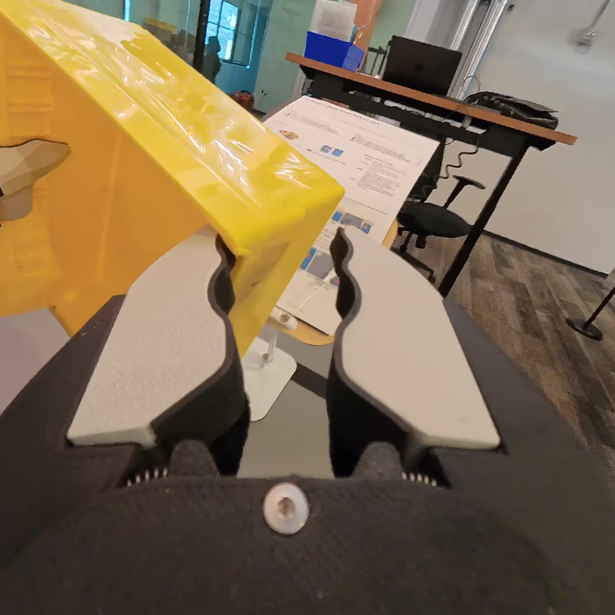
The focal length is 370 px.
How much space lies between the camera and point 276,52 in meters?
4.156

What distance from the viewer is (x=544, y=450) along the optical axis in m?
0.067

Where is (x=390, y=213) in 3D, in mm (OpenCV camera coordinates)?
(116, -143, 523)

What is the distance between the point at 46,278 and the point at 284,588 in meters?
0.336

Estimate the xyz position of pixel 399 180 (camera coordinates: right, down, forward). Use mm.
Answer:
(139, -205, 557)

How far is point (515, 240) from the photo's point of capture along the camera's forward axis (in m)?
4.348

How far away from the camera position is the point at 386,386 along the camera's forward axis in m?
0.075

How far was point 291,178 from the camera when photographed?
0.147 meters

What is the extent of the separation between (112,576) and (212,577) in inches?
0.46

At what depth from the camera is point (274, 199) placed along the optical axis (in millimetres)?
133

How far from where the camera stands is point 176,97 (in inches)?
5.93

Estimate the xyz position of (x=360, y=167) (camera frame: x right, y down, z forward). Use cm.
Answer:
(8.0, -23.0, 56.4)

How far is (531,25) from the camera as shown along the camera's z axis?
11.031ft

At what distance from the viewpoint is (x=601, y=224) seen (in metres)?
3.995
